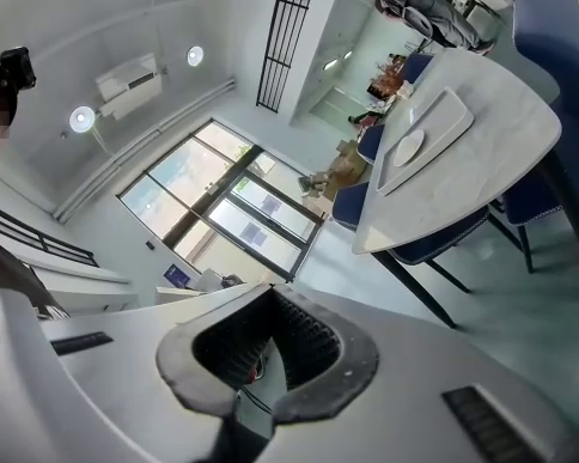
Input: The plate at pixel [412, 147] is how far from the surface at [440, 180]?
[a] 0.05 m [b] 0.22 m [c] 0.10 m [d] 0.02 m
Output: [b]
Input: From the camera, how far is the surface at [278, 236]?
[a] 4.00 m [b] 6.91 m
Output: [a]
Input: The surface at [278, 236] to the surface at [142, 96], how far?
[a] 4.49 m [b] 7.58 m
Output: [a]
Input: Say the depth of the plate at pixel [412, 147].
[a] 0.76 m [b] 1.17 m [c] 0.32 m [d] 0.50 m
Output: [d]
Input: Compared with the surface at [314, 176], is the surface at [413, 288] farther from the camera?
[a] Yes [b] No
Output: [b]
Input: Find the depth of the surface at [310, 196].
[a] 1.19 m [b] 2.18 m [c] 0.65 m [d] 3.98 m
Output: [d]
